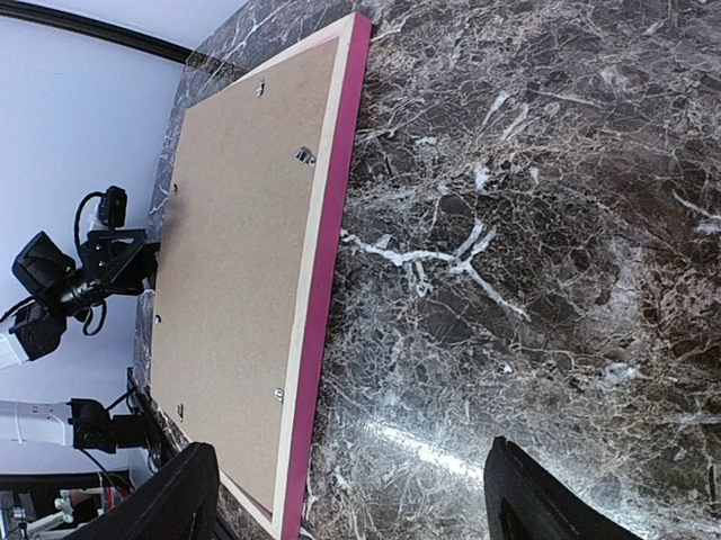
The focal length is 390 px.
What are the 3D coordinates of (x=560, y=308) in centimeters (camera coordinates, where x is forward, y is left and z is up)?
(15.7, -9.5, -1.7)

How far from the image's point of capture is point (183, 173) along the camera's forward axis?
19.01 inches

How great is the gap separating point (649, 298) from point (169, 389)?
20.02 inches

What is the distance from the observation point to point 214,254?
1.235 ft

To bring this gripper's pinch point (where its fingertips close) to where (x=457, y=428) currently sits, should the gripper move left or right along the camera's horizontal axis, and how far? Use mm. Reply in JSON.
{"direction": "right", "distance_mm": 56}

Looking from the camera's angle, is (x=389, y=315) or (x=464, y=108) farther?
(x=389, y=315)

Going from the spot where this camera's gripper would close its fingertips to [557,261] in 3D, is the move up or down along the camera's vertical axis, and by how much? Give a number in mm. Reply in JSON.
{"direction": "up", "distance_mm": 56}

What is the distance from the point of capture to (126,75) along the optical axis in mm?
669

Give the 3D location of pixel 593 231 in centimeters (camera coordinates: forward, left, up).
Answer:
(14.8, -10.8, 1.8)

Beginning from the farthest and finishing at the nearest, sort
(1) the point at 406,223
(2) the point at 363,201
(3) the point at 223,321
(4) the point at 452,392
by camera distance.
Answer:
1. (3) the point at 223,321
2. (2) the point at 363,201
3. (1) the point at 406,223
4. (4) the point at 452,392

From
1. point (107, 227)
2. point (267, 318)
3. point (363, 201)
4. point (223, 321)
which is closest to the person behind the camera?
point (363, 201)

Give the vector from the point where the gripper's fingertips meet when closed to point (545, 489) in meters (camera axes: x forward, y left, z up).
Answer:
(-0.029, -0.040, 0.006)

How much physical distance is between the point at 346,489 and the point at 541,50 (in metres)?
0.301

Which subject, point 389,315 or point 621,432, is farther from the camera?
point 389,315

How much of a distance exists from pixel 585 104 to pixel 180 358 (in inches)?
18.08

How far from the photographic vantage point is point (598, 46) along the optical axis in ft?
0.472

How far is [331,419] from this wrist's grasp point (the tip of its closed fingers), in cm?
17.3

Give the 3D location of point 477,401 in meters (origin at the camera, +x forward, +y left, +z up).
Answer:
(0.182, -0.064, -0.066)

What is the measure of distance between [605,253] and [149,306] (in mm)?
698

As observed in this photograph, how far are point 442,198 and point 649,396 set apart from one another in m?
0.148

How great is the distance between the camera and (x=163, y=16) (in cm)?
58.3

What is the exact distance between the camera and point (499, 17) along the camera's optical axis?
18.7cm

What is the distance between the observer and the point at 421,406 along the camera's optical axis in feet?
0.676

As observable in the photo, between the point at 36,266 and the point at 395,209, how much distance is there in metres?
0.465

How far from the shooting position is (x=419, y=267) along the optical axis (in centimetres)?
21.8

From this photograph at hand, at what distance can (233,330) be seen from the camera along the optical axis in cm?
33.4

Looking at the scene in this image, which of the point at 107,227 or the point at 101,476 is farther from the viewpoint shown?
the point at 101,476
